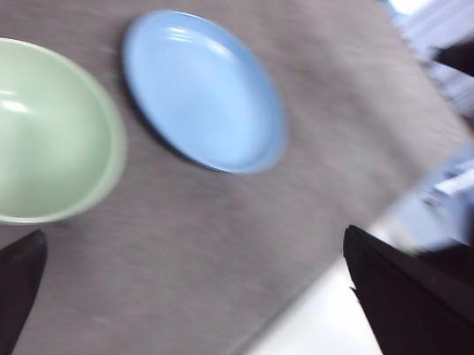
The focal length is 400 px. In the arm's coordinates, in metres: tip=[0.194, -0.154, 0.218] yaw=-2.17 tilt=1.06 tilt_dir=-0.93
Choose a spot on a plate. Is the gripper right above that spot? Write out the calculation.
Plate: at (204, 89)
Going straight down, the gripper lands at: (48, 341)
Gap right in the picture ≈ 0.118 m
Gap up in the picture ≈ 0.267 m
Picture right, in the arm's axes = (cos(yaw), sin(yaw)) = (cos(-2.17), sin(-2.17)) = (-0.564, -0.826)
Picture up, in the arm's axes = (-sin(yaw), cos(yaw)) = (0.826, -0.564)
Move = gap right × picture right + gap up × picture up = 0.118 × (-0.564, -0.826) + 0.267 × (0.826, -0.564) = (0.154, -0.248) m
Target = tip + move = (0.194, -0.154) + (0.154, -0.248) = (0.348, -0.402) m
Distance to move = √(0.154² + (-0.248)²) = 0.292 m
Lined up (within 0.02 m)? 0.292 ≥ 0.02, so no
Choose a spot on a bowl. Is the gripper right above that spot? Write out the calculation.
Bowl: at (9, 129)
Going straight down, the gripper lands at: (48, 341)
Gap right in the picture ≈ -0.062 m
Gap up in the picture ≈ 0.143 m
Picture right, in the arm's axes = (cos(yaw), sin(yaw)) = (cos(-2.17), sin(-2.17)) = (-0.564, -0.826)
Picture up, in the arm's axes = (-sin(yaw), cos(yaw)) = (0.826, -0.564)
Move = gap right × picture right + gap up × picture up = -0.062 × (-0.564, -0.826) + 0.143 × (0.826, -0.564) = (0.153, -0.029) m
Target = tip + move = (0.194, -0.154) + (0.153, -0.029) = (0.347, -0.183) m
Distance to move = √(0.153² + (-0.029)²) = 0.156 m
Lined up (within 0.02 m)? 0.156 ≥ 0.02, so no
